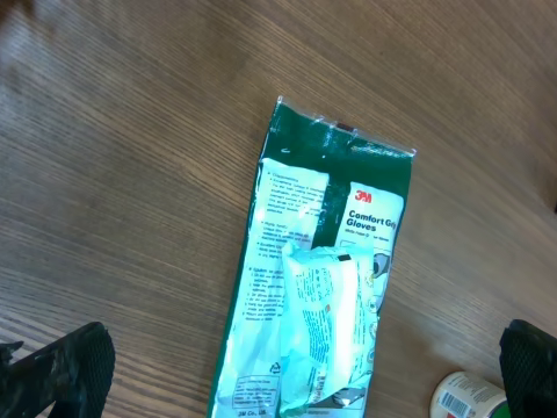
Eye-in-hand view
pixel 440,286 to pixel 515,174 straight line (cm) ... 14.6
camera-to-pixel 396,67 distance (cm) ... 31.8
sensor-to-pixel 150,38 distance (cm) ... 25.5
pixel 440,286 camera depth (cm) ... 34.3
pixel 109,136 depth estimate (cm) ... 25.0
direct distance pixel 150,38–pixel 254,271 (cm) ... 17.1
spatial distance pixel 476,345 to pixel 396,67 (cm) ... 28.1
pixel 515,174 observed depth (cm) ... 37.0
